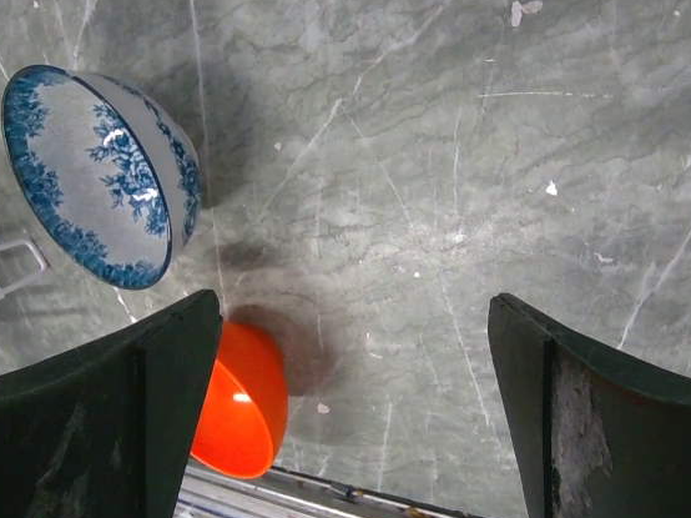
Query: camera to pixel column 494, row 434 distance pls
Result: Maybe 27.0 cm.
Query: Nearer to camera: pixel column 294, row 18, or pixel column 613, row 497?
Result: Going with pixel column 613, row 497.
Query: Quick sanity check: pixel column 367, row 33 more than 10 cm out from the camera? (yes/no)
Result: yes
